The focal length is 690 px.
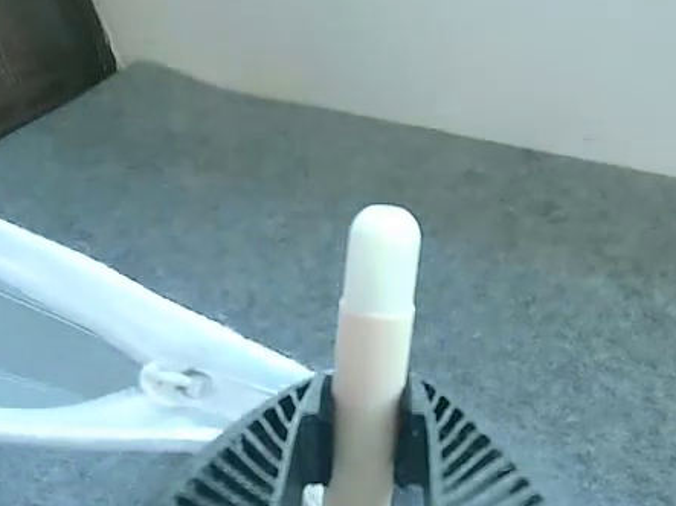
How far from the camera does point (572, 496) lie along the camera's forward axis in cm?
28.5

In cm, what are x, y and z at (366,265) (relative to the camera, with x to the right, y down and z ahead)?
(0.5, 0.2, 11.4)

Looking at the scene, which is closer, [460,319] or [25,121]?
[460,319]

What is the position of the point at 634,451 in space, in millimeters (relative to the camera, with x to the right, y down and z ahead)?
(132, 89, 295)

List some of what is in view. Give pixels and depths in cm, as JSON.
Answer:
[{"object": "upright white pen", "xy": [376, 279], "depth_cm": 11.4}]

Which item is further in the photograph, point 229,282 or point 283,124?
point 283,124

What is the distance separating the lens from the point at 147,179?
56.8 centimetres

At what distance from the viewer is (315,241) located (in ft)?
1.509

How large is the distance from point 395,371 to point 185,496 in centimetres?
4.2

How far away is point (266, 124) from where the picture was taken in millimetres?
604

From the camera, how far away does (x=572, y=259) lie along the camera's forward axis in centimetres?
39.7

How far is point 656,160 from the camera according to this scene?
44.3 cm

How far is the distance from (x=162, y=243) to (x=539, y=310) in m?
0.266

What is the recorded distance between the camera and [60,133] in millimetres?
663

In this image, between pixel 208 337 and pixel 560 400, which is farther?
pixel 560 400

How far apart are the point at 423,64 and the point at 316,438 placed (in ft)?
1.437

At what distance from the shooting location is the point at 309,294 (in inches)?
16.56

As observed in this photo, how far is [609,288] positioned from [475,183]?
0.447 ft
